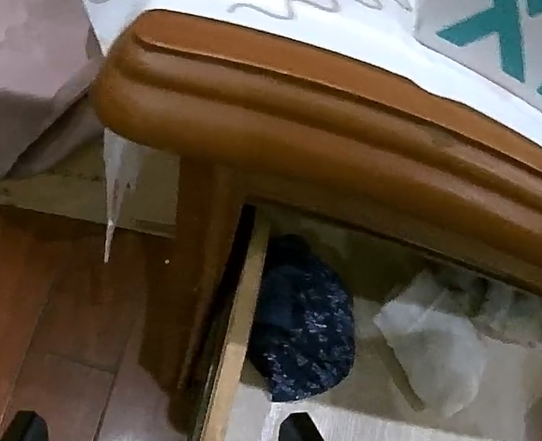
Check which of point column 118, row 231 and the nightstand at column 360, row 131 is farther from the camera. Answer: Point column 118, row 231 lies farther out.
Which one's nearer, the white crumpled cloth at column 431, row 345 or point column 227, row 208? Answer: Point column 227, row 208, I think.
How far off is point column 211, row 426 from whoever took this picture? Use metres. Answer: Around 0.21 m.
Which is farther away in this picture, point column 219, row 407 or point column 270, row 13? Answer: The farther one is point column 219, row 407.
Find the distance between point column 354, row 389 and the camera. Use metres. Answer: 0.31 m or so.
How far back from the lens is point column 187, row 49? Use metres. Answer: Depth: 0.12 m.
